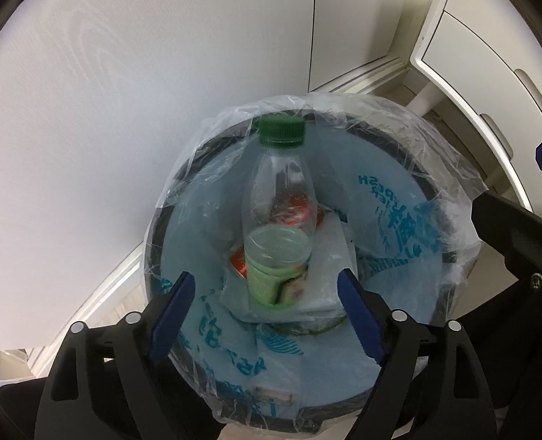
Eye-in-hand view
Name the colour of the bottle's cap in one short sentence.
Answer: The bottle's cap is green.
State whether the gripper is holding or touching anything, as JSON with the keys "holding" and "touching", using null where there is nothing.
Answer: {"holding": null, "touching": null}
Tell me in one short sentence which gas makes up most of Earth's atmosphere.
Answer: Nitrogen makes up most of Earth's atmosphere.
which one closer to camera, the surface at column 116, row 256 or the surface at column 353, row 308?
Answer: the surface at column 353, row 308
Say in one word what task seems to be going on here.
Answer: Disposal
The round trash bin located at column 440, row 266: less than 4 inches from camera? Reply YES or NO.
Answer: NO
